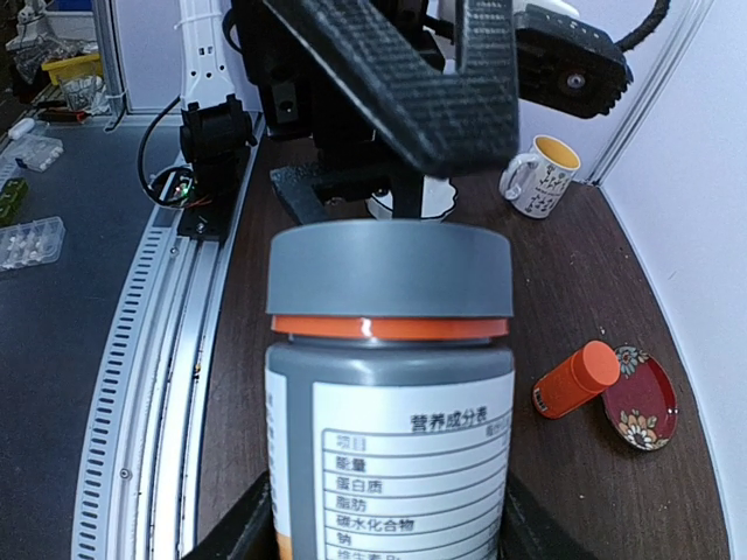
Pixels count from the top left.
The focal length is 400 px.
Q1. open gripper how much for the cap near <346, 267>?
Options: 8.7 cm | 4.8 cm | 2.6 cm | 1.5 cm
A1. 1.5 cm

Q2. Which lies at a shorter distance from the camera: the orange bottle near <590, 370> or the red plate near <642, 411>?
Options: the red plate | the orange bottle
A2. the orange bottle

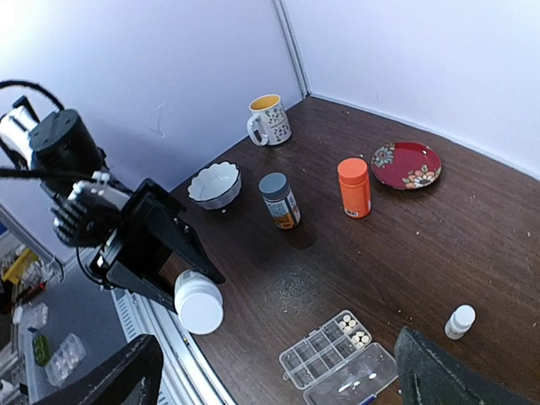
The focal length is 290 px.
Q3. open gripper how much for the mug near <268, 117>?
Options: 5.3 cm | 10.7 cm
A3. 10.7 cm

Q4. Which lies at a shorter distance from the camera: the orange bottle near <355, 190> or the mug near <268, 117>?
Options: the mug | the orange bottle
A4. the orange bottle

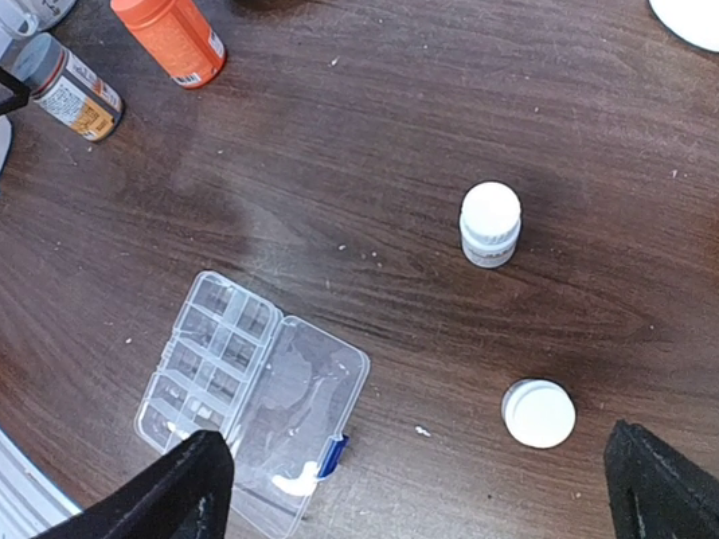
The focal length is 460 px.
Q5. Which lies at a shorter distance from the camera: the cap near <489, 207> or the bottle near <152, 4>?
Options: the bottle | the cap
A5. the cap

